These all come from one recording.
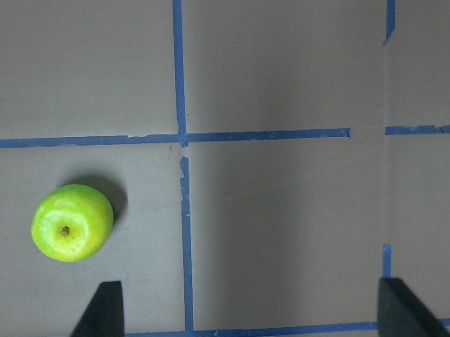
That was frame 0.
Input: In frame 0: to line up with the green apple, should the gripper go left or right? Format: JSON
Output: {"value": "left"}
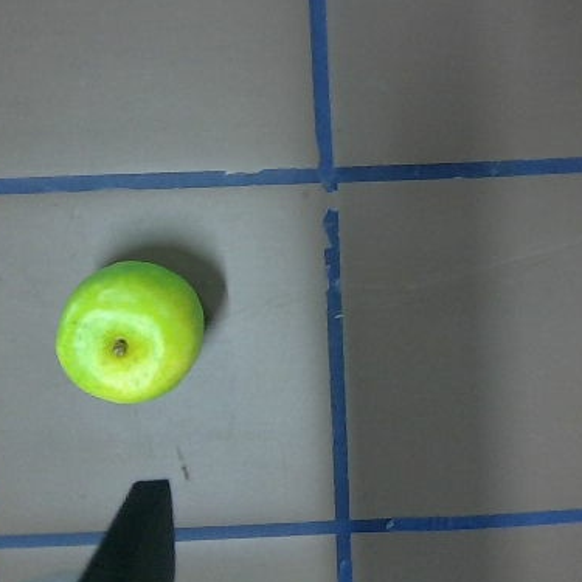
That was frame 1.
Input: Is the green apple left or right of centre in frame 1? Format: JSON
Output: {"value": "left"}
